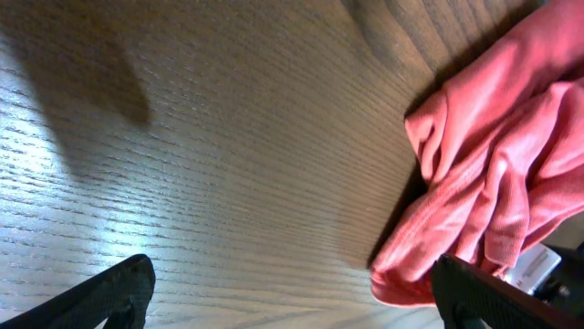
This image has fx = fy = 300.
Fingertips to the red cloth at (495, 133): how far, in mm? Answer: Around 180 mm to the red cloth at (495, 133).
